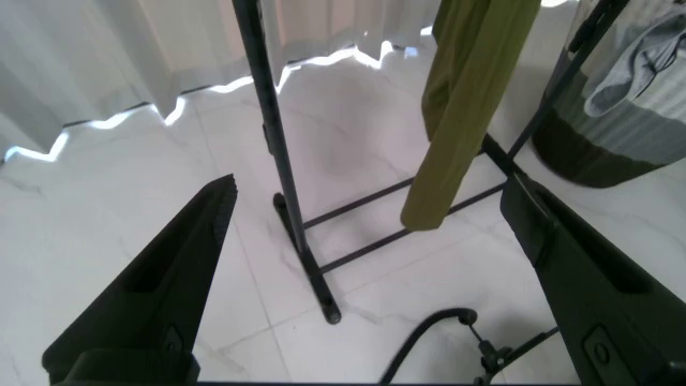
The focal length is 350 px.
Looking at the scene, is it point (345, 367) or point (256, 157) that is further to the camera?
point (256, 157)

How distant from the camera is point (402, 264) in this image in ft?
3.20

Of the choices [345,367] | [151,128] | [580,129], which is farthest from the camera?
[151,128]

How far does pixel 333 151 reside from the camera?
117.4 centimetres

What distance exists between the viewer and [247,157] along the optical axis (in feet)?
3.79

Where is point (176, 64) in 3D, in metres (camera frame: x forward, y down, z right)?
(1.161, -0.435, -0.548)

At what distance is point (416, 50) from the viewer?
1.46m

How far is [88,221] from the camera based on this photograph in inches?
40.25

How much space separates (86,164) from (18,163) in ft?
0.69

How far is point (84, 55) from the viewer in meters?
1.00

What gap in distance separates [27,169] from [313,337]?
106.0 centimetres

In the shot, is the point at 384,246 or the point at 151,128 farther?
the point at 151,128

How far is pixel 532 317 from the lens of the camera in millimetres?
902

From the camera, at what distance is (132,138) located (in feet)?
3.90

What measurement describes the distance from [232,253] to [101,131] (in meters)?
0.69

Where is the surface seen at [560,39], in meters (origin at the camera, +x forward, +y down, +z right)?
(1.522, -0.686, 0.966)

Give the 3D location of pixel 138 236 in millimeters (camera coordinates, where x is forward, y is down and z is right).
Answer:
(1000, 119, -579)

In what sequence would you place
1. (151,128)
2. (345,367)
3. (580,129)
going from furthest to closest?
(151,128) > (580,129) > (345,367)

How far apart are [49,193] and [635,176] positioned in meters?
1.78

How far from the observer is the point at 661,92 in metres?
0.81

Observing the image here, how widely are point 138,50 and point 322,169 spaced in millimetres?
660

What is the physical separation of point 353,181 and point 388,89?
1.461 ft

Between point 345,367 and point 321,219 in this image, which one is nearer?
point 345,367
